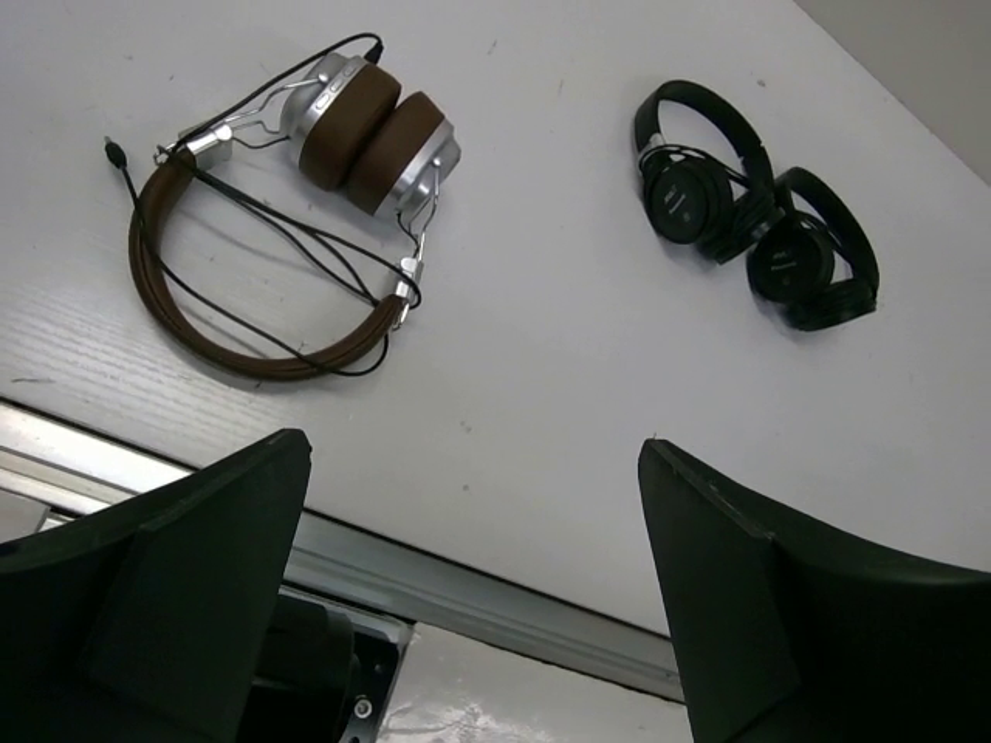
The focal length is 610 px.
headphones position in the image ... (x=364, y=132)
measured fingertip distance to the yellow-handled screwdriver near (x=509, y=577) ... No yellow-handled screwdriver visible.
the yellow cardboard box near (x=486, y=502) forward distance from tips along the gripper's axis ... Not in frame.
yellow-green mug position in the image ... No yellow-green mug in view.
